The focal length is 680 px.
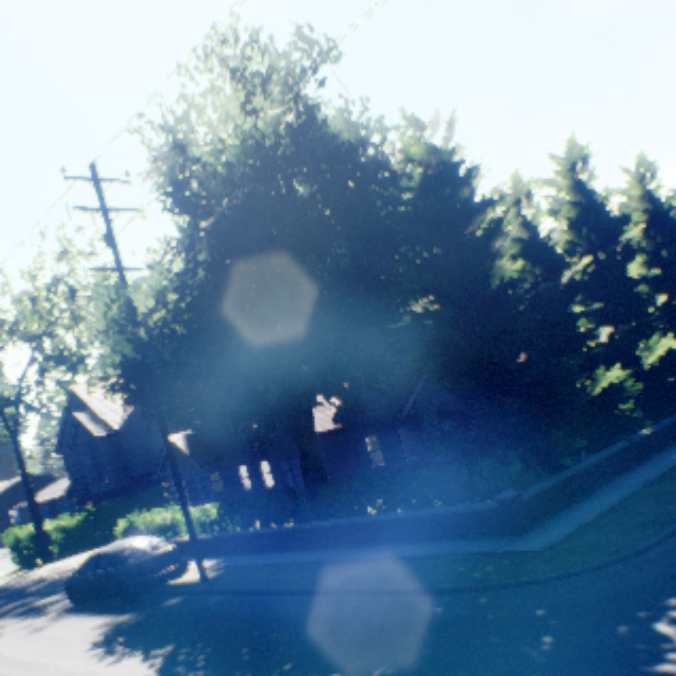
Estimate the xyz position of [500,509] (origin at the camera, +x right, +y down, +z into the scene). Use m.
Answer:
(3.60, 3.85, 14.86)

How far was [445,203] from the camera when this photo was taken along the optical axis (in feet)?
60.2

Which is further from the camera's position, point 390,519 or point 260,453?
point 260,453

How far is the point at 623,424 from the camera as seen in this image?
2048 centimetres

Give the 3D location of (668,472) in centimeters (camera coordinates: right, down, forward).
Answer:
(828, 347, 1708)

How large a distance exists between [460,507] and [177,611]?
7.37m

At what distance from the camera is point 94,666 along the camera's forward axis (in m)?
12.7

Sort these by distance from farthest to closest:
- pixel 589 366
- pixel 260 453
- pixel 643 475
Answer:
1. pixel 260 453
2. pixel 589 366
3. pixel 643 475

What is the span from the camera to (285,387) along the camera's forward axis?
64.0 feet

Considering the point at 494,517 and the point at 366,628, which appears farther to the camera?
the point at 494,517

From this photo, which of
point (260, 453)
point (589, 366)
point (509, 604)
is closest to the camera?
point (509, 604)

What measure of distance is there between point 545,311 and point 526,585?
36.0 ft

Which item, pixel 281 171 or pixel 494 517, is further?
pixel 281 171

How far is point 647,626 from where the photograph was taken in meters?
8.23

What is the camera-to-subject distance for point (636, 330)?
23499mm

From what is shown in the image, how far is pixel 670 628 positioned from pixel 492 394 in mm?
10323

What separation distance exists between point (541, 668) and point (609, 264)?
18.9 meters

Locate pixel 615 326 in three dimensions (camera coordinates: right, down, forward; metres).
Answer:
(9.71, -0.25, 24.60)

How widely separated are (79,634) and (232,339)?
8.39 meters

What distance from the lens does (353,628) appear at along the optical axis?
1111 cm

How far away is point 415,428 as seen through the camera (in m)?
29.0

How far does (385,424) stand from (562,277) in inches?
434

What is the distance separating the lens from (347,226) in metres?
21.2
